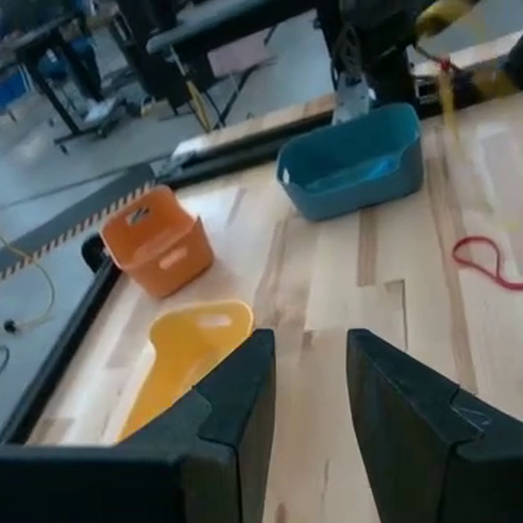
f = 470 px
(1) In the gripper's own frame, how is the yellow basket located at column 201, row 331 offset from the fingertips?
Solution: Left by 7.0 cm, then down by 13.8 cm, then forward by 26.9 cm
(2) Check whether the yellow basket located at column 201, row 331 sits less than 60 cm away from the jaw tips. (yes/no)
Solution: Yes
